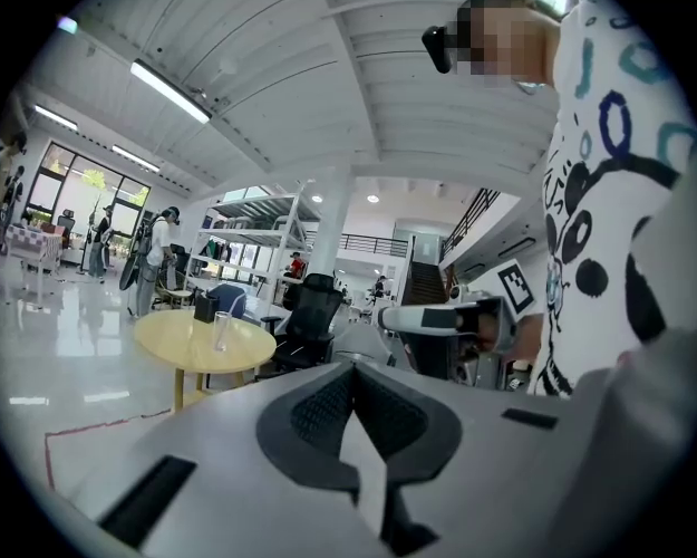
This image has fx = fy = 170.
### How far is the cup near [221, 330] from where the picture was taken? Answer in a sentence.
The depth of the cup near [221, 330] is 50 cm.

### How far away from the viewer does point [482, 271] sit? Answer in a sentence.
The distance from the camera to point [482, 271] is 447 cm.

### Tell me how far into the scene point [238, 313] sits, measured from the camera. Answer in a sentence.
Point [238, 313] appears at a camera distance of 141 cm.

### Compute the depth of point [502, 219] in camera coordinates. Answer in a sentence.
Measured from the camera, point [502, 219] is 207 cm away.

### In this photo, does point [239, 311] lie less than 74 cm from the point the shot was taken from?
No

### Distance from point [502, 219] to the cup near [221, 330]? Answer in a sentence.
Going straight from the cup near [221, 330] to point [502, 219] covers 353 cm.

